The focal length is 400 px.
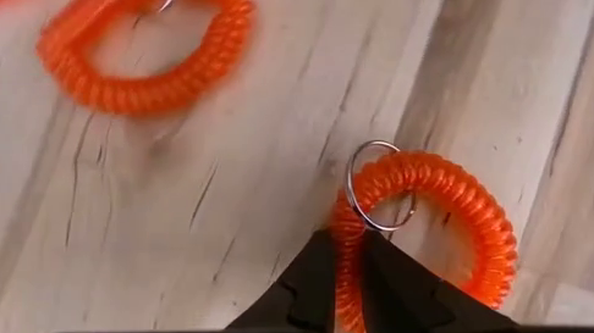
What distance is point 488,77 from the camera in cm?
10.5

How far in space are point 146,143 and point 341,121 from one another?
5.2cm

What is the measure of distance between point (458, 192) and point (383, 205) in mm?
20

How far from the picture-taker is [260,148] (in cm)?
10.5

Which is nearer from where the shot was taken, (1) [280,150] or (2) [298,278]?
(2) [298,278]

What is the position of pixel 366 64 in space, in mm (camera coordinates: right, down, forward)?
(18, -27, 105)

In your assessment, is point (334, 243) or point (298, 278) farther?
point (334, 243)

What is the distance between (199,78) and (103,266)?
55 millimetres

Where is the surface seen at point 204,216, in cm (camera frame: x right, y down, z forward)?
(-2.4, 1.3, 10.5)

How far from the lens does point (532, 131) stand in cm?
10.4

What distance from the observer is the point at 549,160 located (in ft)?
0.341

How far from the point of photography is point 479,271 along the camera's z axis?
0.100 meters

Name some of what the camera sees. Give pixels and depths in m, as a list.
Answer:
- orange-red keychain (428, 233): 0.105 m

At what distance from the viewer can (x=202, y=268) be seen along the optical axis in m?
0.104

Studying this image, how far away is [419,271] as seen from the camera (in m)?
0.076

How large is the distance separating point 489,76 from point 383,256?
59mm

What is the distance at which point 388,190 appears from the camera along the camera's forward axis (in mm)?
100
